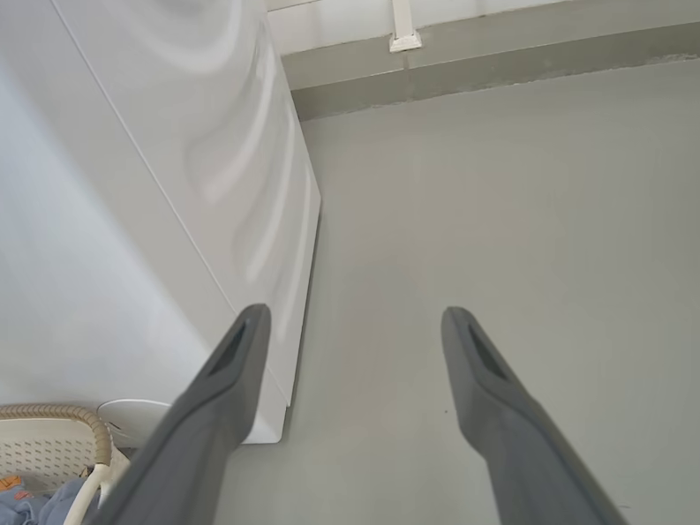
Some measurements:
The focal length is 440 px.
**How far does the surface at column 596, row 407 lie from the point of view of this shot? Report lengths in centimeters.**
41.3 centimeters

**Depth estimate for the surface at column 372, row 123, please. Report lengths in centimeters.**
88.5 centimeters

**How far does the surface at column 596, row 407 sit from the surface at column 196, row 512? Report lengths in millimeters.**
442 millimeters

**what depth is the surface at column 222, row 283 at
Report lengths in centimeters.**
33.9 centimeters

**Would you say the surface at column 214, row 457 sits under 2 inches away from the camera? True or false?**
false

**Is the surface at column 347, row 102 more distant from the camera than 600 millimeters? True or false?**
true

